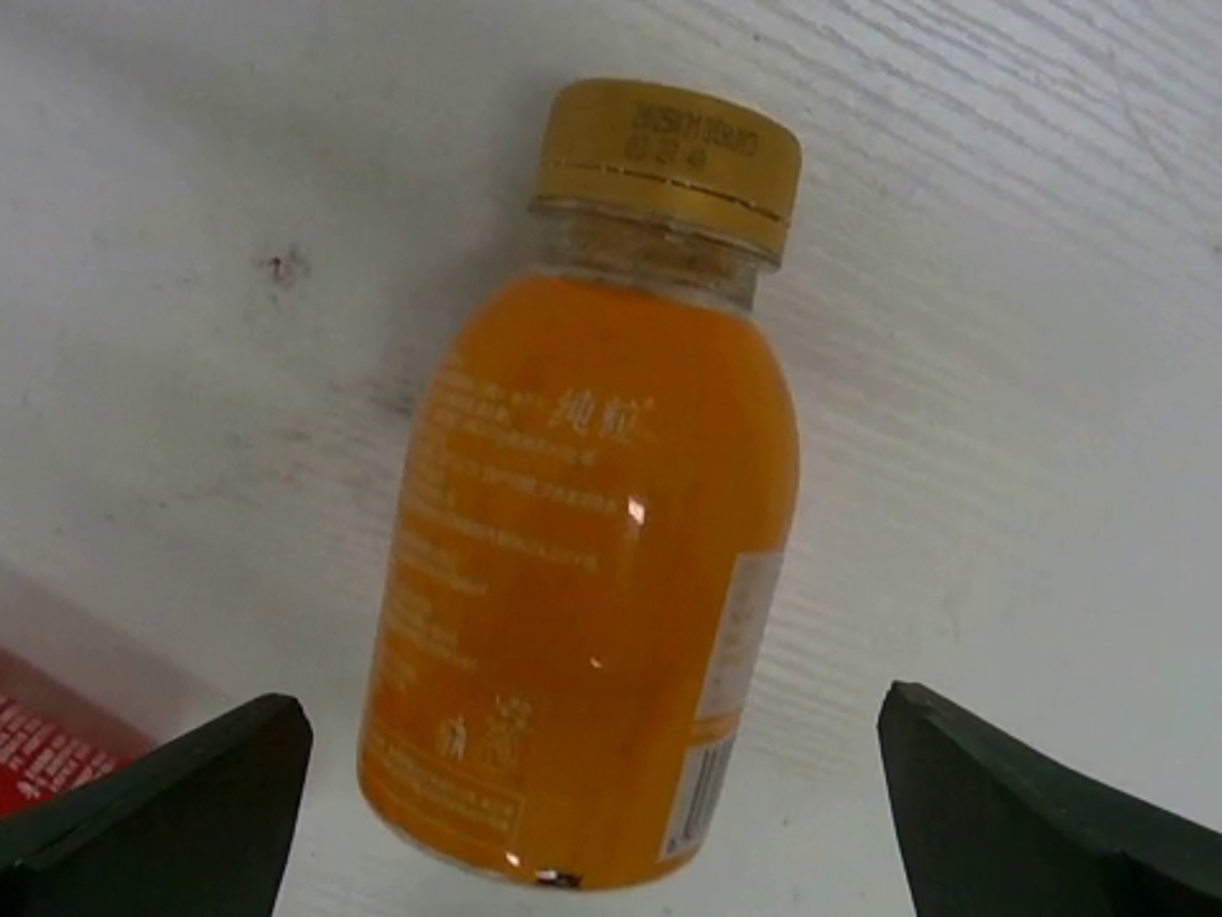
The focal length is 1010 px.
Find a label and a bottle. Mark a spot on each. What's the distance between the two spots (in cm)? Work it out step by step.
Label: pixel (754, 582), depth: about 14.6 cm
Bottle: pixel (602, 480), depth: about 13.4 cm
Difference in the image plane: about 2.6 cm
Depth difference = 14.6 - 13.4 = 1.2 cm
Total distance = sqrt(difference in the image plane^2 + depth difference^2) = sqrt(2.6^2 + 1.2^2) = 2.9 cm
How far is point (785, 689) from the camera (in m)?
0.222
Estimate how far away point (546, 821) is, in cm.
14.5
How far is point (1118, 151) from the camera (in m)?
0.169
